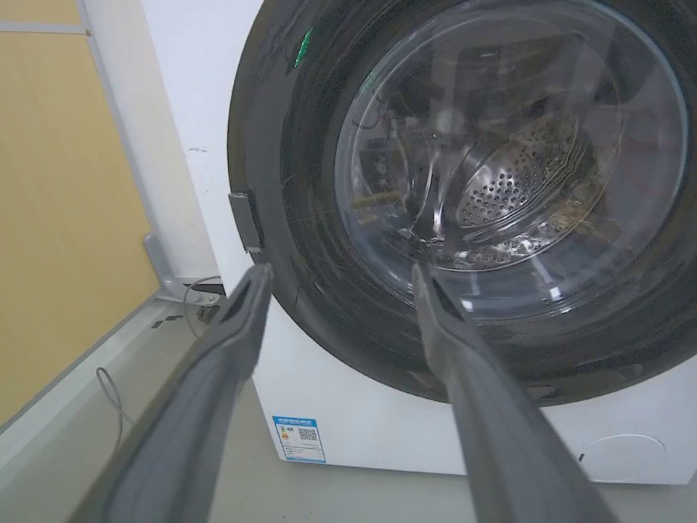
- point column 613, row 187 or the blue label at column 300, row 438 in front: point column 613, row 187
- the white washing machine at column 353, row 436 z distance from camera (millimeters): 526
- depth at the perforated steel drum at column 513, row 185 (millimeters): 361
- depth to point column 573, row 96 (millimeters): 305
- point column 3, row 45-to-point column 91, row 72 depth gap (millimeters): 179
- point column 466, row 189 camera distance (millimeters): 371
